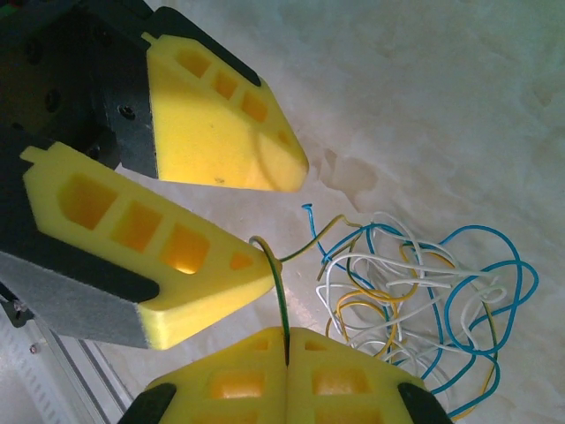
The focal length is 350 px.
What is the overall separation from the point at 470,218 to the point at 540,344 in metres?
0.074

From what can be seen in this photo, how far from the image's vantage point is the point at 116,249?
72mm

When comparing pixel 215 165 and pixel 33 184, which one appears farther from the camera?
pixel 215 165

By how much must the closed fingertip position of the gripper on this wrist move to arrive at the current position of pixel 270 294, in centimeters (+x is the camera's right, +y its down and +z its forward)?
(-0.9, 2.1, 15.4)

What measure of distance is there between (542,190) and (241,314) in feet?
0.667

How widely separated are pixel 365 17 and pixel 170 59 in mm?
157

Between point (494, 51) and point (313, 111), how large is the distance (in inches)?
4.15

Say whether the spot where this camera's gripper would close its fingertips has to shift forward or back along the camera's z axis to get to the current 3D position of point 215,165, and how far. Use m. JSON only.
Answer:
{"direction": "forward", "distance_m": 0.036}

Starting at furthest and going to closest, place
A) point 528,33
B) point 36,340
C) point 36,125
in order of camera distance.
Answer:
point 36,340 → point 528,33 → point 36,125

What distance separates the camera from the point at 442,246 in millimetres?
199

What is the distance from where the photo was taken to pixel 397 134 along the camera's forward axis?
0.207 m

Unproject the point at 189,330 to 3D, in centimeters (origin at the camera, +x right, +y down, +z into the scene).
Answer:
(-2.3, 2.9, 8.6)

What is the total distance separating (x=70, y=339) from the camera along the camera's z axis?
0.346m

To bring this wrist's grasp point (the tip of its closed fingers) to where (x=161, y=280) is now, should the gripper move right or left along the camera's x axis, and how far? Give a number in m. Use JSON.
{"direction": "left", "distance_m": 0.026}

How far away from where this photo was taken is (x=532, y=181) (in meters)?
0.179

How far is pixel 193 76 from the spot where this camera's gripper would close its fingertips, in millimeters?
85

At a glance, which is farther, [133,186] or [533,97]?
[533,97]

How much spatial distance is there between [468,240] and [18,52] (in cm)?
20.7

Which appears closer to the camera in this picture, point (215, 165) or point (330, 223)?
point (215, 165)

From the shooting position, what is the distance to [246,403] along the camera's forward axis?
5.8 centimetres

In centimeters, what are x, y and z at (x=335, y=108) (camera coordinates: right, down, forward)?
(3.4, -6.9, 22.3)

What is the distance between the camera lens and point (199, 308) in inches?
3.10

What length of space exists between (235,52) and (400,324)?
0.717ft

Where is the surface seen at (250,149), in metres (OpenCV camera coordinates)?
(-0.011, -0.023, 0.119)

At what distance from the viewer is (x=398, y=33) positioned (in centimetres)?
20.5

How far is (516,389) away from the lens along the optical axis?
185 mm

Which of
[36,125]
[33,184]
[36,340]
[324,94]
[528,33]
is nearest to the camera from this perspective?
[33,184]
